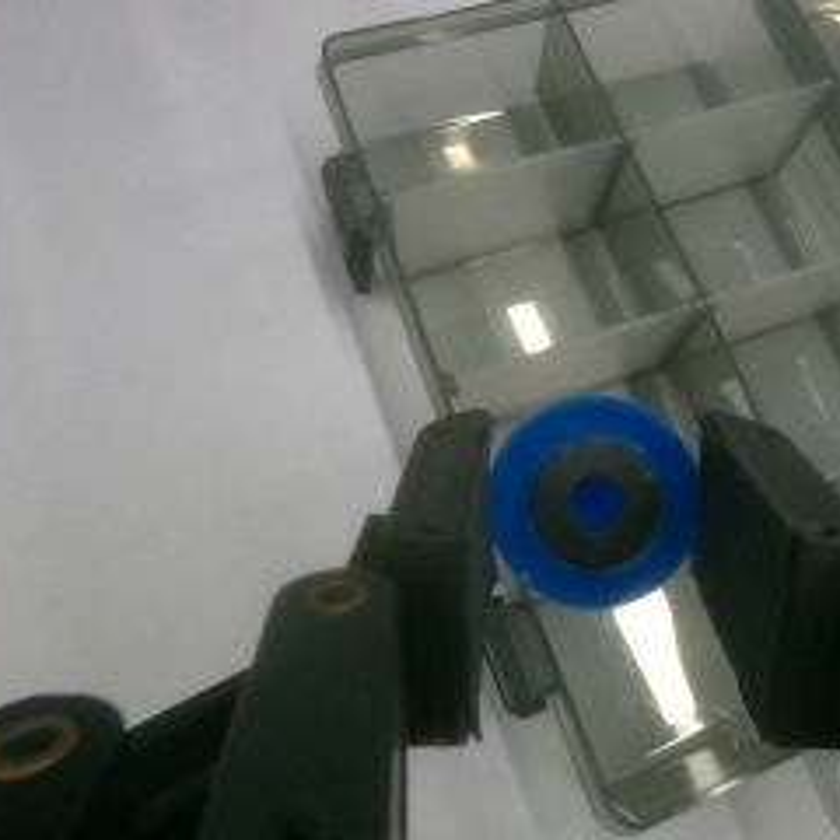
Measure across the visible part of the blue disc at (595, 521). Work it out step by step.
Physical span ~ 2.4 cm
Opposite edges: (595, 397), (595, 607)
Apparent span = 607 - 397 = 210 px
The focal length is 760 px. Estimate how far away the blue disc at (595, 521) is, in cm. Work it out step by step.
Distance = focal length * physical span / apparent span = 760 * 2.4 / 210 = 8.7 cm
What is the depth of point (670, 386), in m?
0.214
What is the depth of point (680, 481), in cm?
8.8
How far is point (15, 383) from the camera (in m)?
0.196
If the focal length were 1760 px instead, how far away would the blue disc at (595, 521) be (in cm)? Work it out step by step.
Distance = focal length * physical span / apparent span = 1760 * 2.4 / 210 = 20.1 cm
